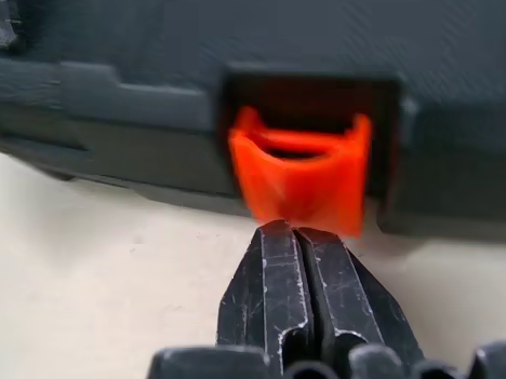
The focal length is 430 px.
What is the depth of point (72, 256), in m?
0.145
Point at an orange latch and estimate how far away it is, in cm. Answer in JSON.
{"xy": [303, 178], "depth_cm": 8.3}
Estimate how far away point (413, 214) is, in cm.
9.9
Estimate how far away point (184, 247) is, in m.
0.136
